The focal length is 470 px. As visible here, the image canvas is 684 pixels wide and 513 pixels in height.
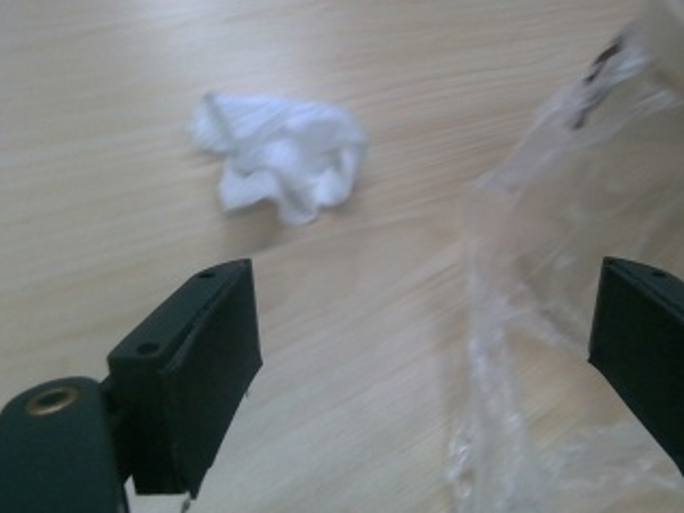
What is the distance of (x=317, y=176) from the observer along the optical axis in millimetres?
241

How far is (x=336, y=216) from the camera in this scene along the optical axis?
241 millimetres

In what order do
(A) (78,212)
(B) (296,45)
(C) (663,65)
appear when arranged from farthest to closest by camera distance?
(B) (296,45), (A) (78,212), (C) (663,65)

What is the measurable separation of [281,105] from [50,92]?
0.470ft

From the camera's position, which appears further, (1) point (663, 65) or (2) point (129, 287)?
(2) point (129, 287)

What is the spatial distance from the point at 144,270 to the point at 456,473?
15.4 centimetres

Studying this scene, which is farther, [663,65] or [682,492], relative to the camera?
[682,492]

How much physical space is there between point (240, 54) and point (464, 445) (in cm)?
28.9

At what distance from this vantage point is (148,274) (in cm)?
20.9

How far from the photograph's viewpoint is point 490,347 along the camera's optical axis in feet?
0.660

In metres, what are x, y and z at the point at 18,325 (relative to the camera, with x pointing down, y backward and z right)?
(0.027, -0.189, -0.124)

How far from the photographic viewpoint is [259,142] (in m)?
0.228

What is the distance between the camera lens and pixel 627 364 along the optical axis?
0.276ft

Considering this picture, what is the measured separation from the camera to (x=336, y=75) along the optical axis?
0.325 metres

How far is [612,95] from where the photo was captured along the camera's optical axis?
15.6cm

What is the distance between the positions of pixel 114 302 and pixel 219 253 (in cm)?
4.7

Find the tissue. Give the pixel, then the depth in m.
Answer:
(283, 157), 0.224 m

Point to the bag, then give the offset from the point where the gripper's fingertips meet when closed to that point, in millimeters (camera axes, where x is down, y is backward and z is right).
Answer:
[556,289], offset (8, -96, 81)

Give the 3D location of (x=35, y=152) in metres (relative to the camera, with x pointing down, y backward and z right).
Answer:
(-0.053, -0.247, -0.155)
